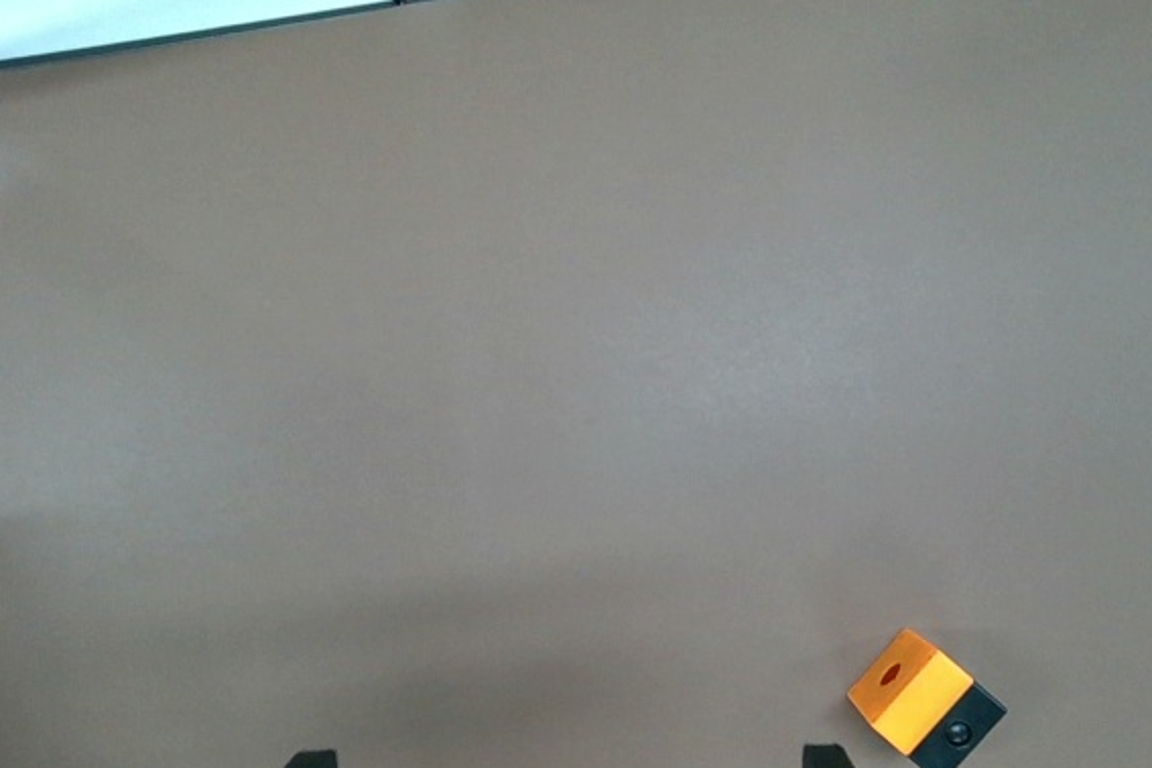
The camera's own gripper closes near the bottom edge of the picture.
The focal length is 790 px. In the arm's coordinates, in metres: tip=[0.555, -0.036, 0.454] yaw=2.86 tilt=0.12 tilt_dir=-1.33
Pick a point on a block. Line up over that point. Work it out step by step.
Block: pixel (915, 695)
Where the gripper would land: (640, 541)
Error right in the picture ≈ 0.191 m
Error up in the picture ≈ -0.102 m
Picture right, in the arm's axes = (cos(yaw), sin(yaw)) = (cos(2.86), sin(2.86)) = (-0.961, 0.278)
Picture up, in the arm's axes = (-sin(yaw), cos(yaw)) = (-0.278, -0.961)
Move = error right × picture right + error up × picture up = 0.191 × (-0.961, 0.278) + (-0.102) × (-0.278, -0.961) = (-0.155, 0.151) m
Goal = tip + move = (0.555, -0.036) + (-0.155, 0.151) = (0.400, 0.115) m
Distance to move = √((-0.155)² + 0.151²) = 0.216 m
Lined up before the move (within 0.02 m)? 0.216 ≥ 0.02, so no
